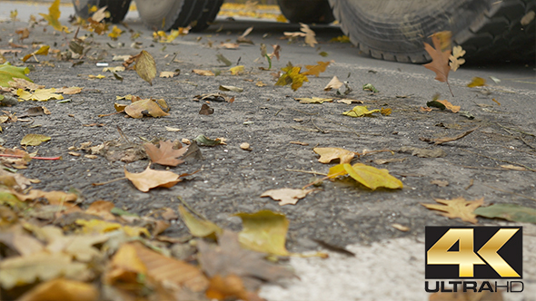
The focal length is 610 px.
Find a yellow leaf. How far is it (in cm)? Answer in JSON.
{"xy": [366, 176], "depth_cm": 82.7}
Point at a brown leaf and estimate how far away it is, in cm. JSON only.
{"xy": [457, 208], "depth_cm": 77.3}
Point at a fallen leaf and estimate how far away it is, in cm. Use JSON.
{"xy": [239, 261], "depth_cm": 62.7}
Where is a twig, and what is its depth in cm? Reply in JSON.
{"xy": [308, 171], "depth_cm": 88.9}
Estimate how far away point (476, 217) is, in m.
0.755
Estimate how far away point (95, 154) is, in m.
0.932
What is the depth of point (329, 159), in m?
0.929
